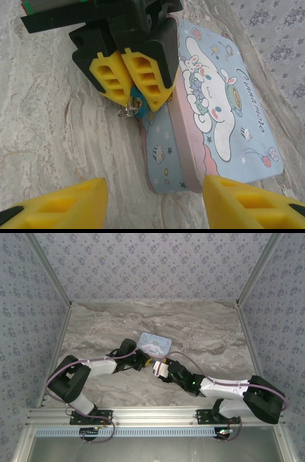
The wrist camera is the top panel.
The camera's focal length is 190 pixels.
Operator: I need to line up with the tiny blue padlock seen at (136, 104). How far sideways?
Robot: 0.6 inches left
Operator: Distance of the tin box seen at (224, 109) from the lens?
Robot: about 7.0 inches
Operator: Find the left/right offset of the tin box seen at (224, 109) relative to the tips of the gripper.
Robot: 2.6 inches right
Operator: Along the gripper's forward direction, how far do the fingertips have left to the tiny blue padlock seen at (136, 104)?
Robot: about 2.6 inches
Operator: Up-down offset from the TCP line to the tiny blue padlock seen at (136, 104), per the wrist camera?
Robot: 0.7 inches up
